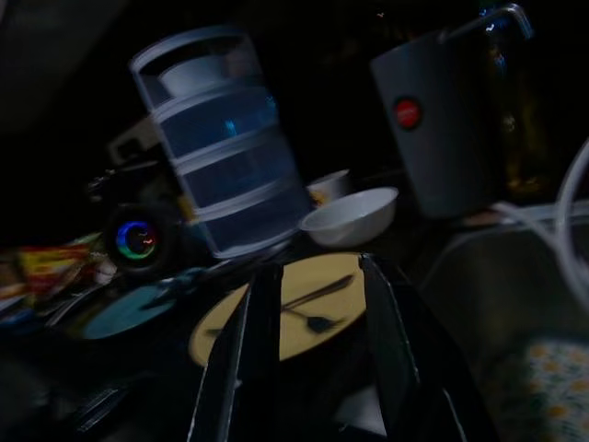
<question>Give the 3D distance separating the plate seen at (313, 308) and the spot at pixel (346, 303). Round it.</question>
<answer>4 cm</answer>
<question>How far from the camera would you say the plate seen at (313, 308) is? Round it.</question>
<answer>40 cm</answer>
<question>Tell me how much more distant the spot at pixel (44, 302) is than the spot at pixel (506, 342). Round it.</question>
<answer>48 cm</answer>
<question>So how far away from us is the spot at pixel (491, 13) in this picture? Round it.</question>
<answer>46 cm</answer>
